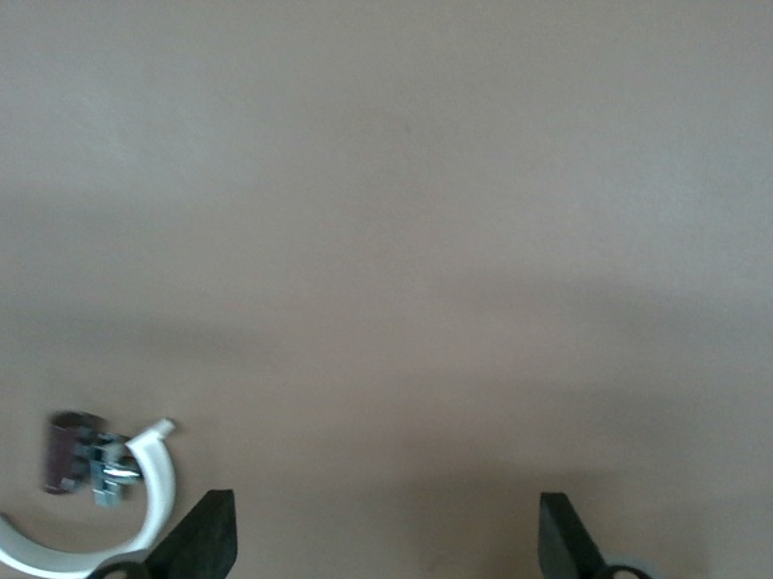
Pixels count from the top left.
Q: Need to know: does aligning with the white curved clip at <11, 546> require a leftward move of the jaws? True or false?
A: True
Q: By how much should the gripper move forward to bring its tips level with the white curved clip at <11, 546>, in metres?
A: 0.254m
